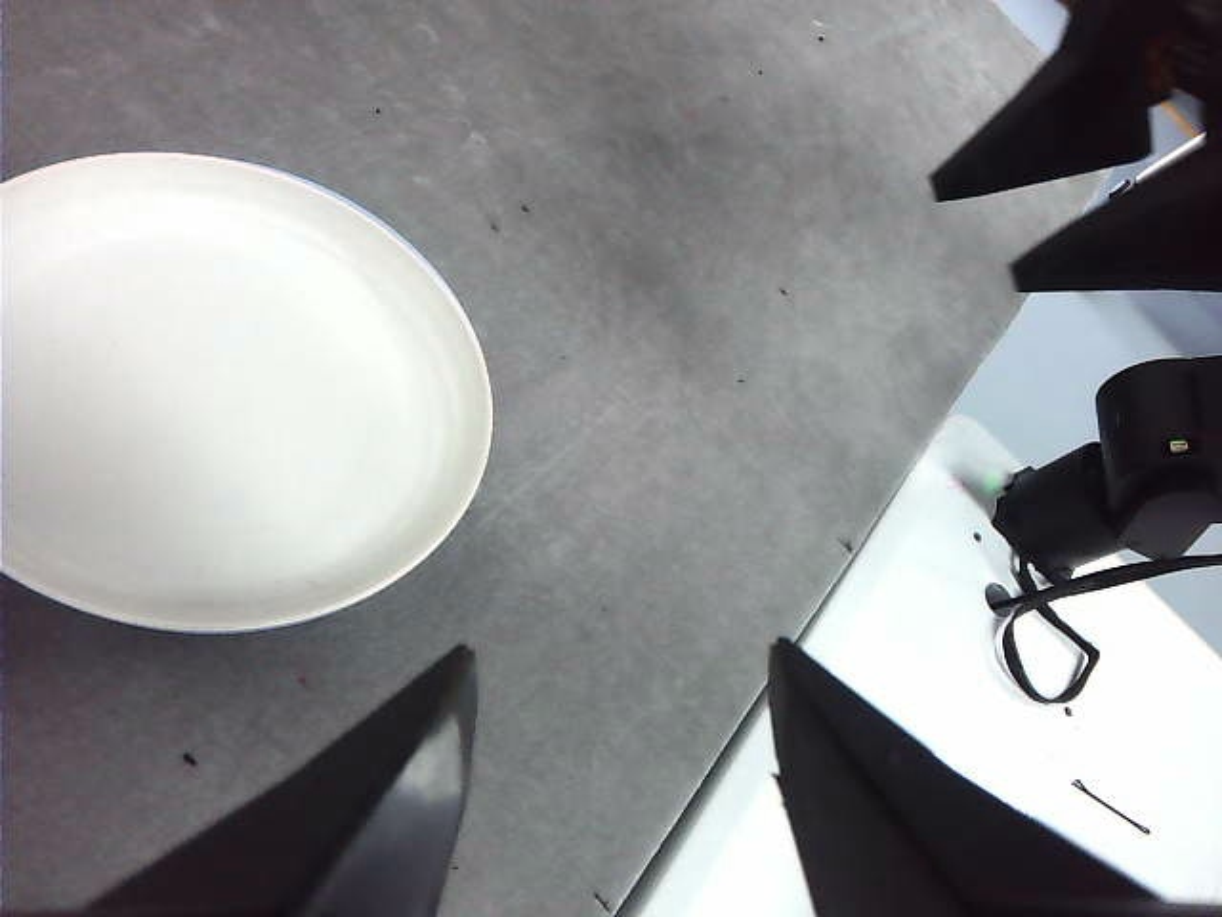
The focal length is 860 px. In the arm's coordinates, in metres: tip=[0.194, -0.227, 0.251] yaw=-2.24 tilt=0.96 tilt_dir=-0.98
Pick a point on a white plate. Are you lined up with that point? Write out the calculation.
White plate: at (212, 392)
Where the gripper would land if lowered straight down: (375, 855)
Offset right in the picture ~ -0.088 m
Offset up in the picture ~ 0.159 m
Picture right, in the arm's axes = (cos(yaw), sin(yaw)) = (cos(-2.24), sin(-2.24)) = (-0.620, -0.784)
Picture up, in the arm's axes = (-sin(yaw), cos(yaw)) = (0.784, -0.620)
Move = offset right * picture right + offset up * picture up = -0.088 * (-0.620, -0.784) + 0.159 * (0.784, -0.620) = (0.179, -0.030) m
Goal = tip + move = (0.194, -0.227) + (0.179, -0.030) = (0.373, -0.257) m
Distance to move = sqrt(0.179**2 + (-0.030)**2) = 0.181 m
Lined up (within 0.02 m)? 0.181 >= 0.02, so no
